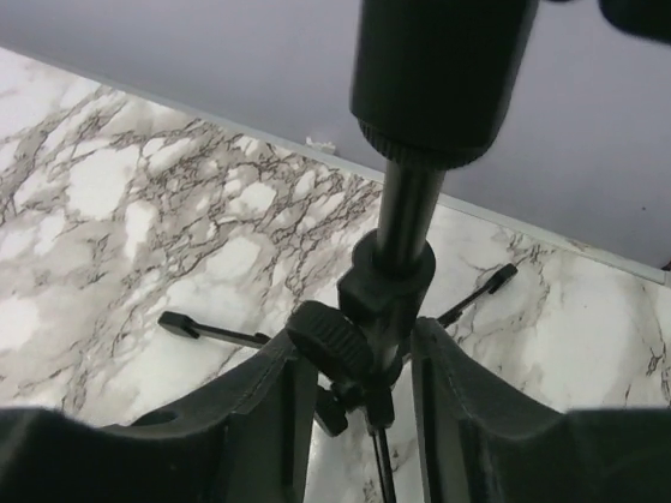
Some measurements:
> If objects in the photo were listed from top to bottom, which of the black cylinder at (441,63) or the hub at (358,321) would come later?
the hub
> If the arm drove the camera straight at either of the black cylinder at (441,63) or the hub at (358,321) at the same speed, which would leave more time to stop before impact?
the hub
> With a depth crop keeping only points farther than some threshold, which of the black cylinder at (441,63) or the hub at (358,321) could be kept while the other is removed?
the hub
